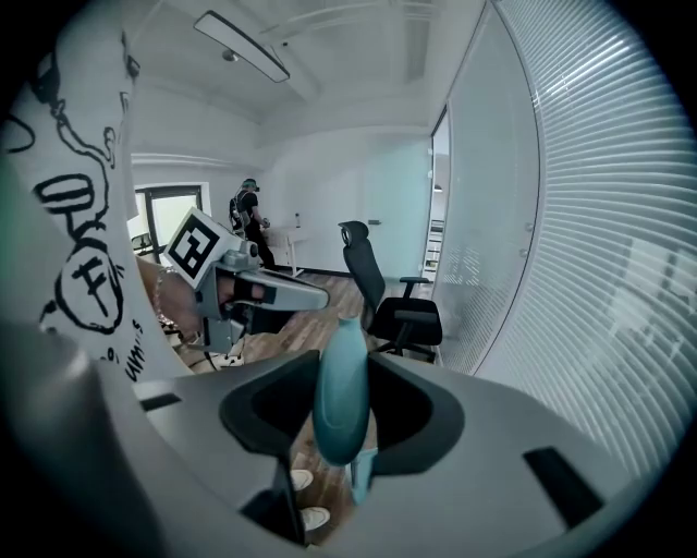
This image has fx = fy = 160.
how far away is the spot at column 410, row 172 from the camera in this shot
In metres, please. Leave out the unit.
2.193
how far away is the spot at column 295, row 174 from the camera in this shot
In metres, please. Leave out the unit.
2.653
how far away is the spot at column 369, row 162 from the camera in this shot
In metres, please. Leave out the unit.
2.292
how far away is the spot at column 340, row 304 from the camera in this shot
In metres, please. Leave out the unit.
2.264
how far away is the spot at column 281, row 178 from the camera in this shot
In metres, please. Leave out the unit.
2.733
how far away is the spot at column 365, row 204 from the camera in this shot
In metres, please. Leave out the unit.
2.545
